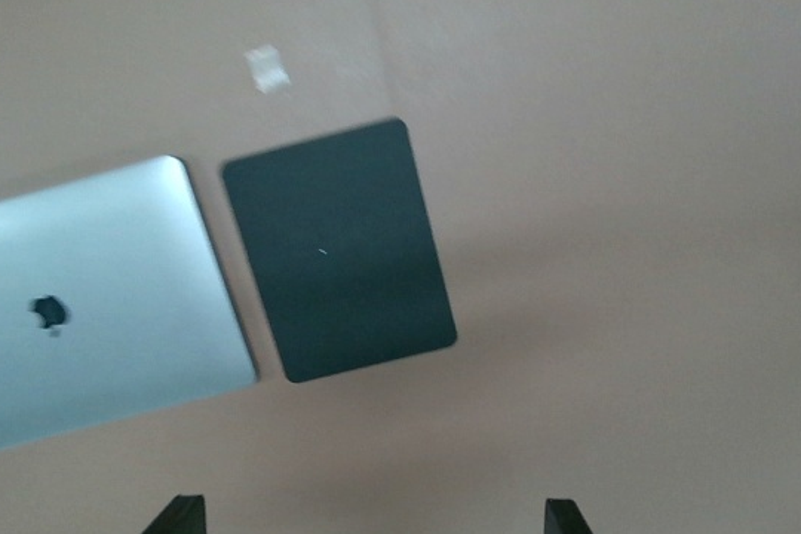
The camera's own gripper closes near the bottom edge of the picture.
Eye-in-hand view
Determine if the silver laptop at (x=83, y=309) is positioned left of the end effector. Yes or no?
yes
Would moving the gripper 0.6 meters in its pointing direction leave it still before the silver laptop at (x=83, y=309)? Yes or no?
no
